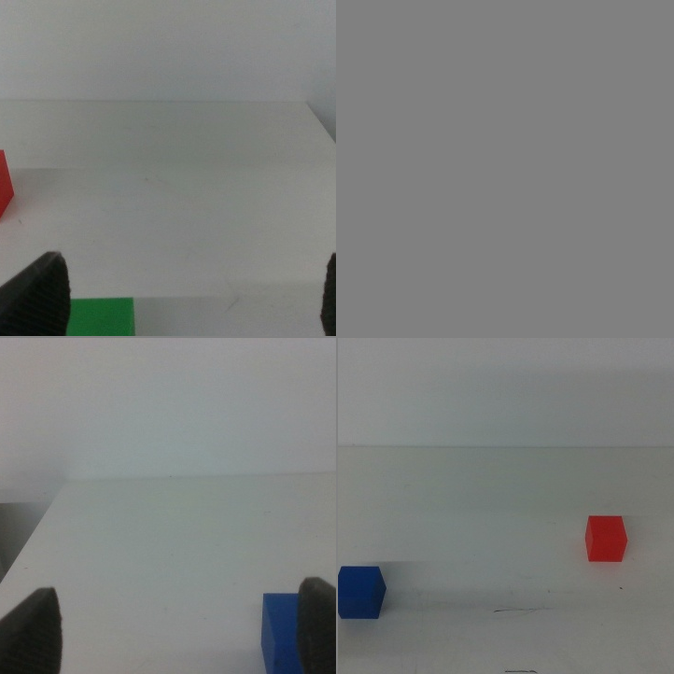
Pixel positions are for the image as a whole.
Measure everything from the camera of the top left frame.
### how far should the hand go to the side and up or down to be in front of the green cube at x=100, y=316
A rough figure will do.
Left by 5 centimeters, down by 8 centimeters.

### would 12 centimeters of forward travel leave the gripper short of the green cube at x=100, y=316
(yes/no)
No.

